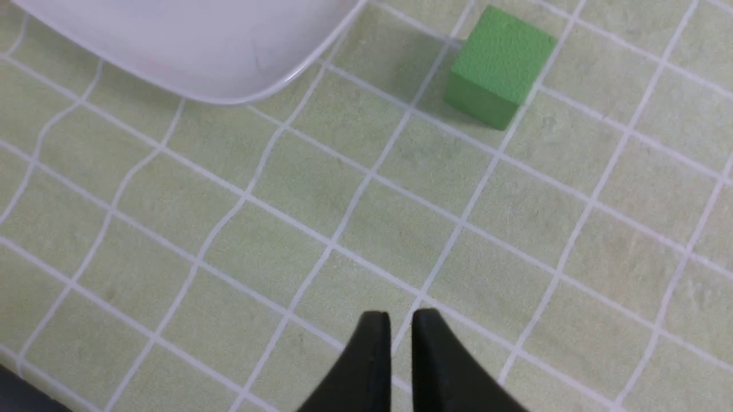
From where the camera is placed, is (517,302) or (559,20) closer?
(517,302)

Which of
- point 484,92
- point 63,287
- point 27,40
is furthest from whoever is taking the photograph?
point 27,40

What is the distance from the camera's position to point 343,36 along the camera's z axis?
0.265 meters

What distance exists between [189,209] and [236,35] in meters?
0.090

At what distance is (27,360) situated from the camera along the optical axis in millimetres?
240

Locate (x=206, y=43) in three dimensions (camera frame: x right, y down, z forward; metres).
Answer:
(-0.085, -0.086, 0.260)

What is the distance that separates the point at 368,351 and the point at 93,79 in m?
0.241

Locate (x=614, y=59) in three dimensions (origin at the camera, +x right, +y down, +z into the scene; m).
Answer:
(0.118, -0.078, 0.260)

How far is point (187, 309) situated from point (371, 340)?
170 millimetres

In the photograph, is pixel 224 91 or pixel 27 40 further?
pixel 27 40

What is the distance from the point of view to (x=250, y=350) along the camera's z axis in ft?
0.781

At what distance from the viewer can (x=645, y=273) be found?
0.789 ft

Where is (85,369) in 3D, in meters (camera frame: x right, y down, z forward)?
(-0.134, 0.071, 0.238)

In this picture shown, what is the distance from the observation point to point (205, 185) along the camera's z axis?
0.829 feet

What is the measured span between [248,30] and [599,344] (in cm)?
22.5

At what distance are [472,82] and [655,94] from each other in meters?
0.101

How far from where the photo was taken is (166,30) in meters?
0.263

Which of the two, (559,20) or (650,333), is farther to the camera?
(559,20)

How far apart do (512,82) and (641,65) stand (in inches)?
3.31

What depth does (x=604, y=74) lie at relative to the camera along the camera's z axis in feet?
0.848

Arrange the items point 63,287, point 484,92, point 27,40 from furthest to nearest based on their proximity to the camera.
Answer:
point 27,40 > point 63,287 > point 484,92

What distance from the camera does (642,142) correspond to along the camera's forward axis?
252 millimetres

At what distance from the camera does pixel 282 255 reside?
24.6 centimetres
